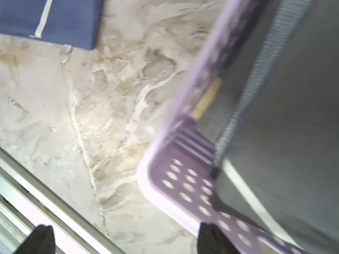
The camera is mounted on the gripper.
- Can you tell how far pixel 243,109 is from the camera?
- ~19.5 centimeters.
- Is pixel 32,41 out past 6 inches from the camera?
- Yes.
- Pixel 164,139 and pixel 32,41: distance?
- ~21.0 centimeters.
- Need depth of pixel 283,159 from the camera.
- ~18.5 centimeters.
